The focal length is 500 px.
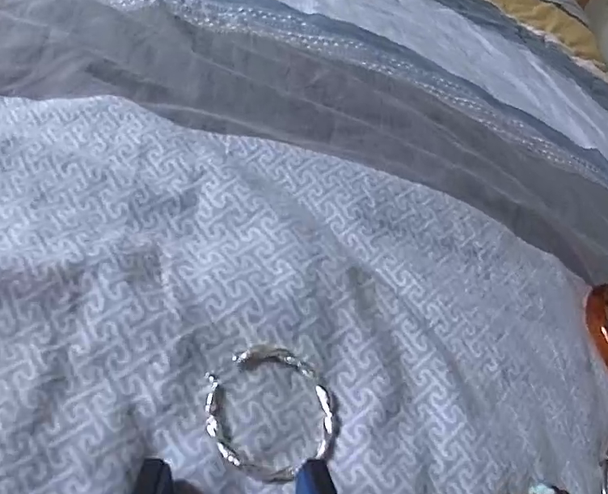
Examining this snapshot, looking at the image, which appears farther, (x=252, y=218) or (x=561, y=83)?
(x=561, y=83)

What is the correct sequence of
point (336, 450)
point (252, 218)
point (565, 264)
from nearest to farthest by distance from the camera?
point (336, 450), point (252, 218), point (565, 264)

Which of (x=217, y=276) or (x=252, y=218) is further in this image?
(x=252, y=218)

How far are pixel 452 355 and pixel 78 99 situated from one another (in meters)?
0.19

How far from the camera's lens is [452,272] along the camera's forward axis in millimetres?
217

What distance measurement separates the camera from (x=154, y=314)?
0.467 ft

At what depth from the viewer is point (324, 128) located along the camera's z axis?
0.25 metres

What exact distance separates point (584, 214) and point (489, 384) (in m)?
0.23

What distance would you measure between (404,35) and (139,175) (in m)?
0.39

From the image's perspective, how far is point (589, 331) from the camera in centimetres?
24.2

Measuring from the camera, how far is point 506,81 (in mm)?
524

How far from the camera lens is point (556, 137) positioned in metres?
0.45

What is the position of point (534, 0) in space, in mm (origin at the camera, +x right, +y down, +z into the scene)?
(636, -695, 1136)

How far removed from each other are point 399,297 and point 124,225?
0.10 metres

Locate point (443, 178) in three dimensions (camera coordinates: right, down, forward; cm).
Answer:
(7.3, -3.8, 25.3)

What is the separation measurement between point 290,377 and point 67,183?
0.346 feet

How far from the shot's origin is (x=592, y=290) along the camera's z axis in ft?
0.88

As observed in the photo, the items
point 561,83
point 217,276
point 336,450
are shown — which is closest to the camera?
point 336,450

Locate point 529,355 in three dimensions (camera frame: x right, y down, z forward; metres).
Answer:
(0.102, 0.043, 0.202)

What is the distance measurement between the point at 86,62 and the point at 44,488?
0.21 m

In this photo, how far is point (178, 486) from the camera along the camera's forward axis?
11.2 centimetres

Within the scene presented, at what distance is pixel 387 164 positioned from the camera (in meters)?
0.24

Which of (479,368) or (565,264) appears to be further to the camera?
(565,264)
